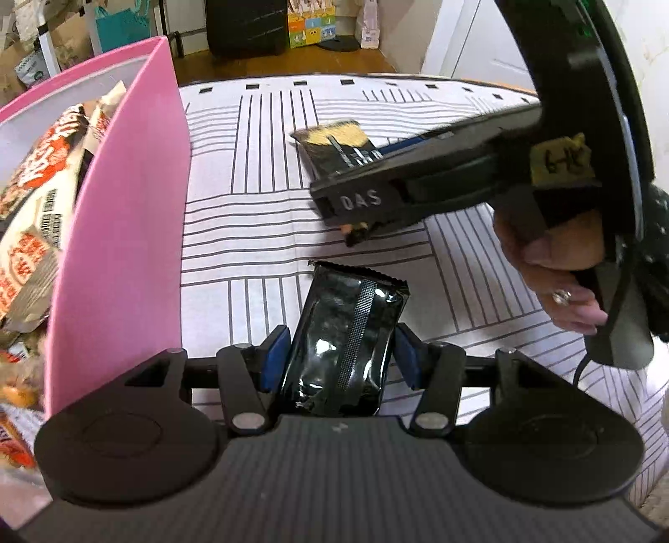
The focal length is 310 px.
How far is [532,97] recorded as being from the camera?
38.6 cm

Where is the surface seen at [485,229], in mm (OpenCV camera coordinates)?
(115, -23, 224)

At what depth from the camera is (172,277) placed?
0.167m

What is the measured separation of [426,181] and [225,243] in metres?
0.149

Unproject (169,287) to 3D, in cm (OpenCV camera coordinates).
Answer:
(-9.6, 1.6, 15.9)

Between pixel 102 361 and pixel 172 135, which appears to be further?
pixel 172 135

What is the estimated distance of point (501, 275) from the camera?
20.4 cm

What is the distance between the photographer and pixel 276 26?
1075 millimetres

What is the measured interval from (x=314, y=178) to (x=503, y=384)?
200 mm

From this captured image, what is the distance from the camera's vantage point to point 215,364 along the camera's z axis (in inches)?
3.63

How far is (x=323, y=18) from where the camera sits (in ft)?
3.933

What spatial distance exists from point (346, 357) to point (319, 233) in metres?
0.104

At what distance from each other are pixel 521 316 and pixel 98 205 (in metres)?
0.244

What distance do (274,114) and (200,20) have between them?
1.380m

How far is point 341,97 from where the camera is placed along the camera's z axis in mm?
306

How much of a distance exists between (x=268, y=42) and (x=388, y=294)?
1442 millimetres

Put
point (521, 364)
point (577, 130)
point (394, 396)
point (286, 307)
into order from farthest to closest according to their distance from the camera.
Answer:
point (286, 307) → point (394, 396) → point (521, 364) → point (577, 130)

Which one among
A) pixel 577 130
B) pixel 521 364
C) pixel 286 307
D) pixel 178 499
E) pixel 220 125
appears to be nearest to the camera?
pixel 178 499

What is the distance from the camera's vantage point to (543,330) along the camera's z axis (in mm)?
183

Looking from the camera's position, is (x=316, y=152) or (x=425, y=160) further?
(x=316, y=152)

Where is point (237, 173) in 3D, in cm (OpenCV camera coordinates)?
(-8.0, -6.8, 23.3)

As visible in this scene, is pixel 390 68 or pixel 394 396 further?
pixel 390 68

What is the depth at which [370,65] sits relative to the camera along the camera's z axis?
1241 millimetres
